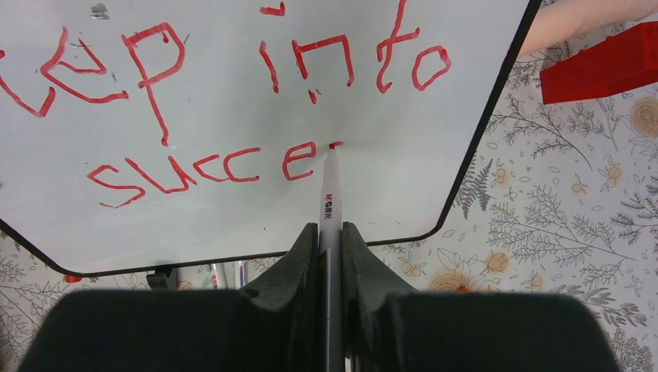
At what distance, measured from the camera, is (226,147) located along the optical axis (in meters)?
0.182

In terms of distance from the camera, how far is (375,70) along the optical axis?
0.159 meters

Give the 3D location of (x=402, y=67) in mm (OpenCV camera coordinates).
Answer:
(33, -58, 160)

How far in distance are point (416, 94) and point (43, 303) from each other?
33.5 centimetres

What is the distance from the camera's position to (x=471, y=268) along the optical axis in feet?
1.017

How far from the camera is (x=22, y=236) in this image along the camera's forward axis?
211 millimetres

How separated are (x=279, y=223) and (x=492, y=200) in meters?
0.200

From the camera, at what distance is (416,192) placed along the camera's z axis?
0.236m

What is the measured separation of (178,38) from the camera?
135 mm

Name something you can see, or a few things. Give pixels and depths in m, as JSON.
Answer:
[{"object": "white marker", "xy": [329, 209], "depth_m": 0.151}]

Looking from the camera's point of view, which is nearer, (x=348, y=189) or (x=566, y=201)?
(x=348, y=189)

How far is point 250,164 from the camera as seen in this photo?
19.4 cm

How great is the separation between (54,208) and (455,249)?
0.995 feet

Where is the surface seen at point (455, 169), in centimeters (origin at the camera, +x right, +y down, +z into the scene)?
(8.2, -1.4, 22.2)

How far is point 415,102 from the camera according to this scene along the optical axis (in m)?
0.176

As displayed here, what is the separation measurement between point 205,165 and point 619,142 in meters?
0.378

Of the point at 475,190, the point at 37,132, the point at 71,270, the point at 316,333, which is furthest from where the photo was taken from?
the point at 475,190

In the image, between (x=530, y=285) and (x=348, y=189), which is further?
(x=530, y=285)
